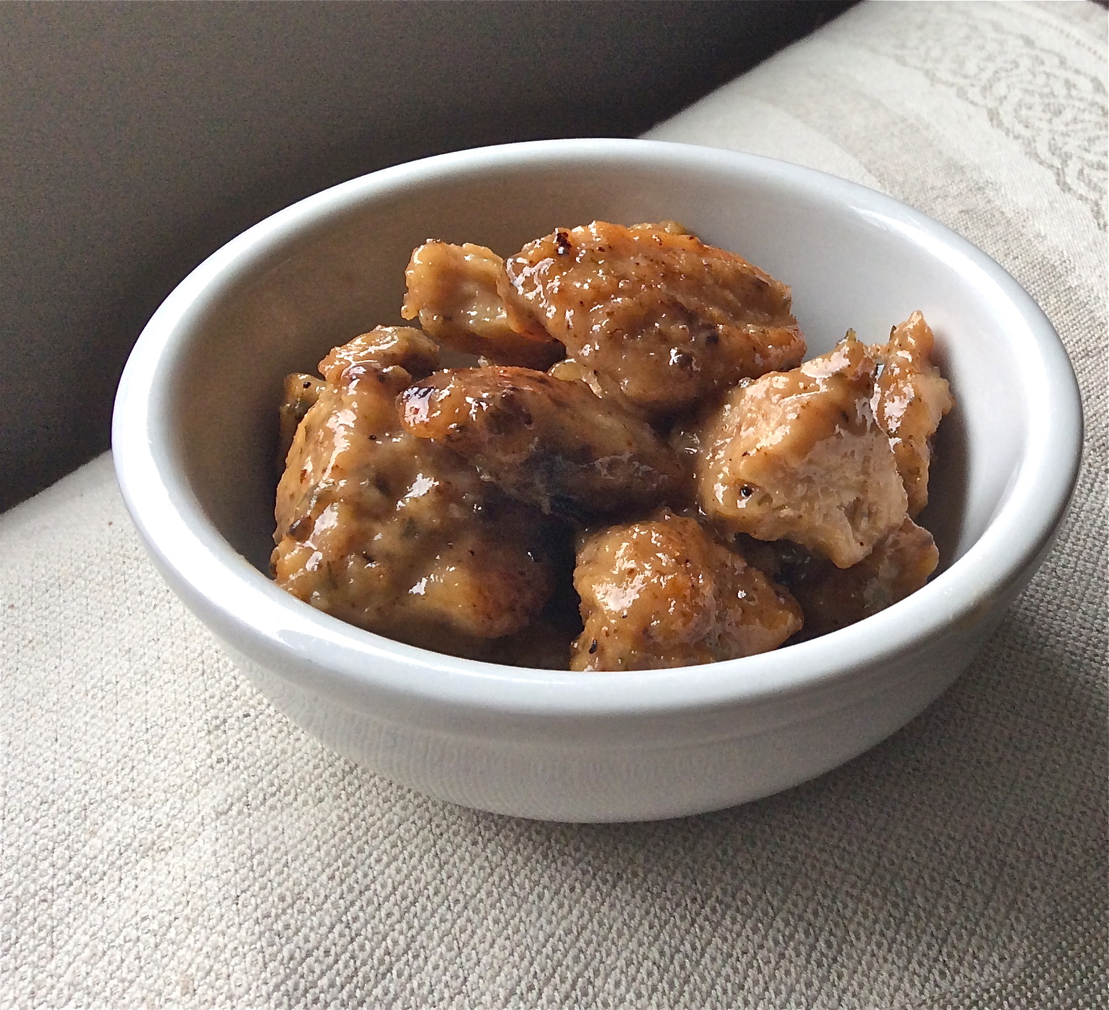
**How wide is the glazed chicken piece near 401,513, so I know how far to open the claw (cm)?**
roughly 2.9 centimetres

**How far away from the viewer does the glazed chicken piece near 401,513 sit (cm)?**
roughly 21.1 centimetres

